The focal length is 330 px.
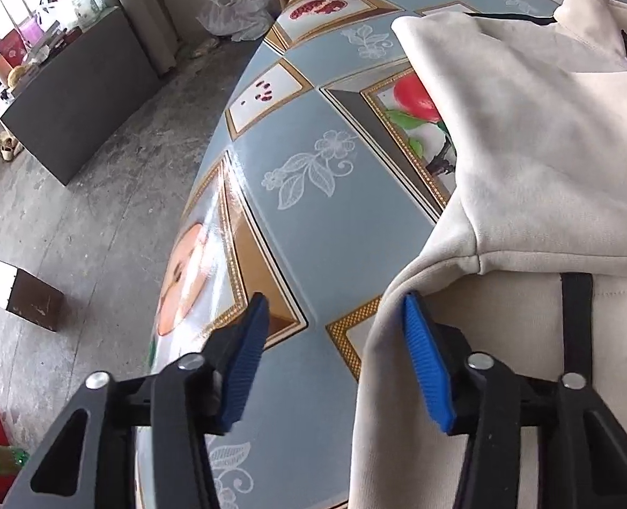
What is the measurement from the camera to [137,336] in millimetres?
687

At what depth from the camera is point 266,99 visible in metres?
0.220

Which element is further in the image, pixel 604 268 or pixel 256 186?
pixel 256 186

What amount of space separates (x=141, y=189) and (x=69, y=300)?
0.404 metres

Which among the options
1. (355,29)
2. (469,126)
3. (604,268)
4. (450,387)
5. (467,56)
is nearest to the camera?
(450,387)

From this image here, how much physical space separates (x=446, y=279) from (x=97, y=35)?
1.240 metres

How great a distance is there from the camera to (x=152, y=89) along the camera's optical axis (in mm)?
1059

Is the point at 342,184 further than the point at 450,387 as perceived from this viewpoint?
Yes

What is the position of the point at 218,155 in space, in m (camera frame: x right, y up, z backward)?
(-0.068, 0.069, -0.219)

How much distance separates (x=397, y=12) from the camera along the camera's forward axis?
0.812 feet

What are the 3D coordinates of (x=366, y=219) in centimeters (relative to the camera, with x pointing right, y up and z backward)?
(2.6, 1.7, -15.8)

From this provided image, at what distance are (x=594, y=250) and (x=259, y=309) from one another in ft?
0.468

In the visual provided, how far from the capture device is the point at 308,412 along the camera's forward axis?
0.126m

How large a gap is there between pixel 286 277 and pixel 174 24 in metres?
1.610

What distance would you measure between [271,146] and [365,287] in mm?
106

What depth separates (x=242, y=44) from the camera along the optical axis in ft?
3.666

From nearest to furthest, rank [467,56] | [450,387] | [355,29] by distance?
[450,387]
[467,56]
[355,29]

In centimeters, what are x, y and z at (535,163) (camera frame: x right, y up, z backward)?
(10.5, 4.1, -12.7)

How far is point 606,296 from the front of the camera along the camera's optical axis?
10.7 cm

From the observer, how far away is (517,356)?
0.112m

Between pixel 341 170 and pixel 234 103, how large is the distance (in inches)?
5.57

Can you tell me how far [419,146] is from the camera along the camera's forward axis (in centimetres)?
17.2
